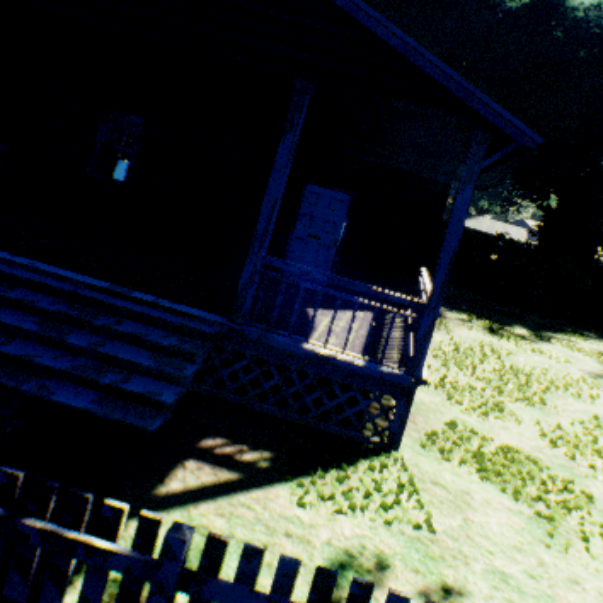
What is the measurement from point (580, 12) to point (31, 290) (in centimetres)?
3716

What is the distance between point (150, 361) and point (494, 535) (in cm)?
445

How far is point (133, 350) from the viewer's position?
7394 mm

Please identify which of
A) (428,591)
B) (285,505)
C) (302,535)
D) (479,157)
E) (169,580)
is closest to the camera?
(169,580)

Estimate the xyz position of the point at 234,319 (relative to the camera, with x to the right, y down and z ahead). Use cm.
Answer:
(-85, 18, 774)

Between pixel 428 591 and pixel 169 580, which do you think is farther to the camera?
pixel 428 591

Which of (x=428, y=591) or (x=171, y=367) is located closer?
(x=428, y=591)

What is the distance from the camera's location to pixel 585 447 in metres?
9.42

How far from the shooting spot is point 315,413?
783 cm

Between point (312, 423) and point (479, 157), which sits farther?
point (312, 423)

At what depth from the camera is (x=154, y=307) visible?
308 inches

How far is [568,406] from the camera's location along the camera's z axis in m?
11.9

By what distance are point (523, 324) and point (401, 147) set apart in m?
13.6

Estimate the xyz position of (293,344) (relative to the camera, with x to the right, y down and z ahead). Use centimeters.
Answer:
(-4, 52, 753)

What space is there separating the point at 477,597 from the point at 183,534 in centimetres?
341

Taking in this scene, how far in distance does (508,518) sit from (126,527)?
4.22 meters

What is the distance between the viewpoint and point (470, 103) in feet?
20.2

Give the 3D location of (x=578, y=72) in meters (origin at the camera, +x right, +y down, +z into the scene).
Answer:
(19.45, -16.06, 33.91)

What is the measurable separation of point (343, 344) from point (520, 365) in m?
8.25

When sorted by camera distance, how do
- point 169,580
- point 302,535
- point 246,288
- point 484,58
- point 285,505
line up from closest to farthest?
point 169,580 → point 302,535 → point 285,505 → point 246,288 → point 484,58

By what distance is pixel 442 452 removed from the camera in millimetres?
7927

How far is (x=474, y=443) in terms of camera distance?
860 centimetres

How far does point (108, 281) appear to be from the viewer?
8548mm
